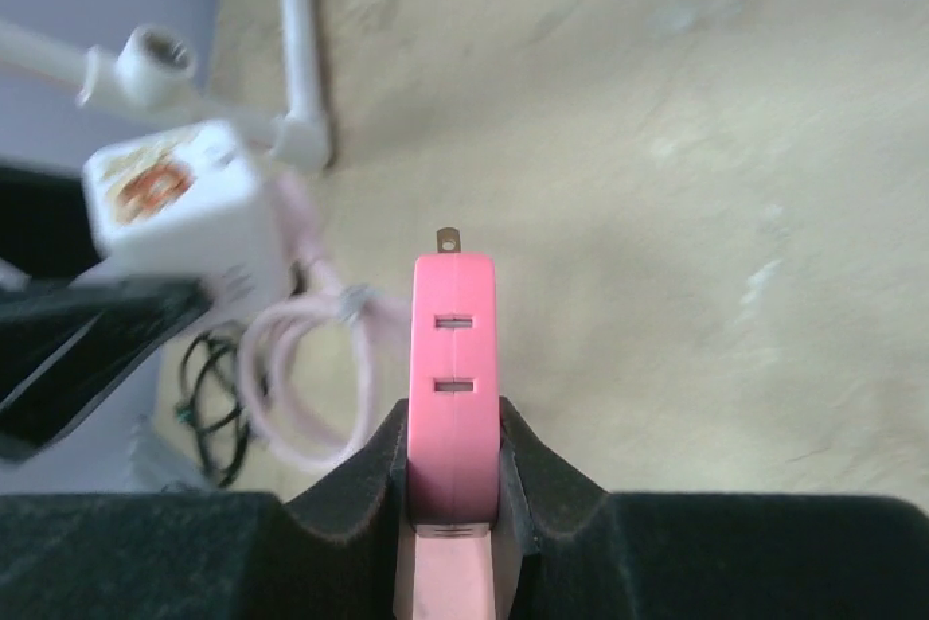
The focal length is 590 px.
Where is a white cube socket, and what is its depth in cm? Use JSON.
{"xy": [180, 210], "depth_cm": 19.3}
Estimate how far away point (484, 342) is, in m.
0.111
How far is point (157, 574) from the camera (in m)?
0.031
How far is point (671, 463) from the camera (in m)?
0.248
